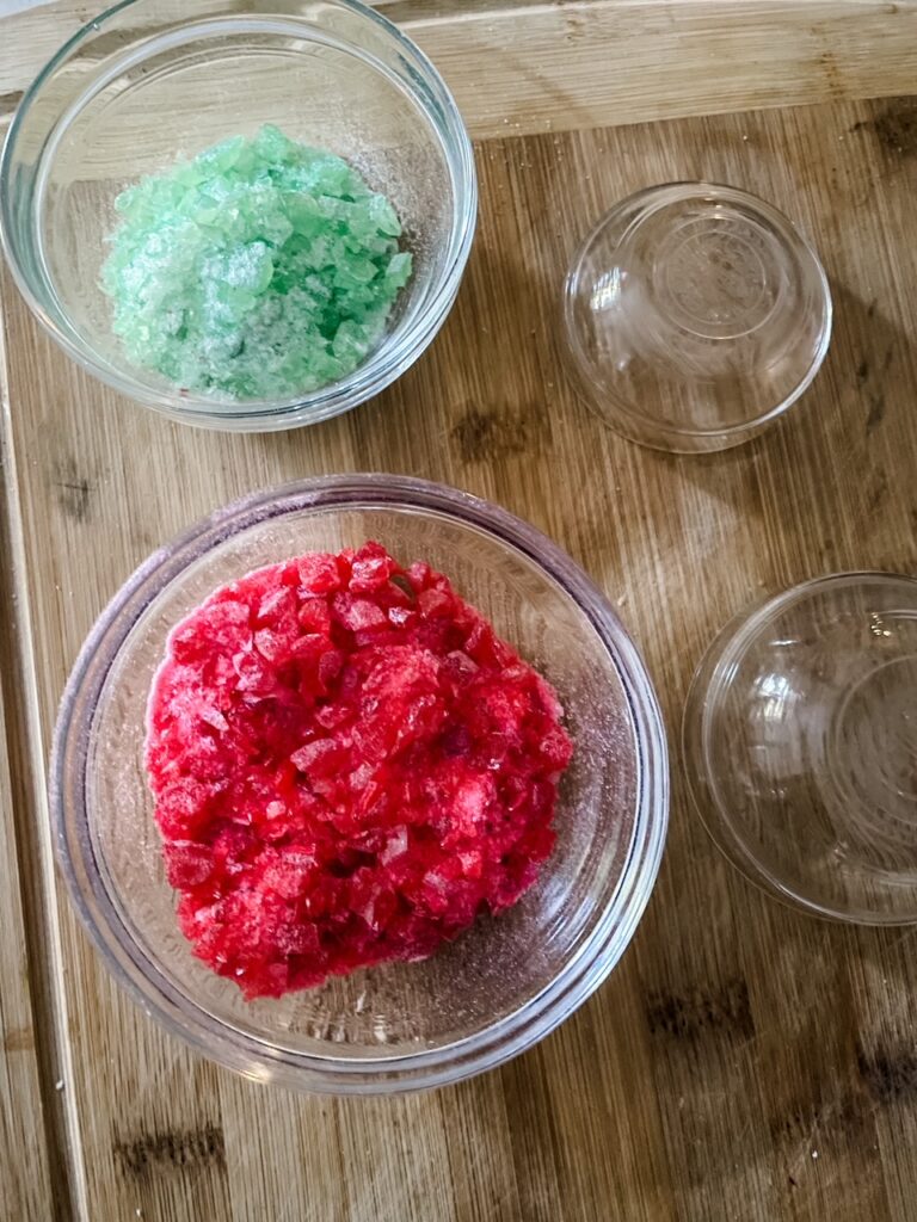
the glass bowl with red candy at (359, 783) width (real) - 5.9 in.
the crushed green candy at (253, 270) width (real) - 3.0 in.
the glass bowl rim at (338, 1066) physical width - 5.9 in.
dist the clear glass bowl at (492, 955) to the glass bowl rim at (338, 1066) - 1.9 in.
the clear glass bowl at (492, 955) measured width - 6.0 in.
camera-to-glass bowl rim at (338, 1066) distance - 16.1 in.
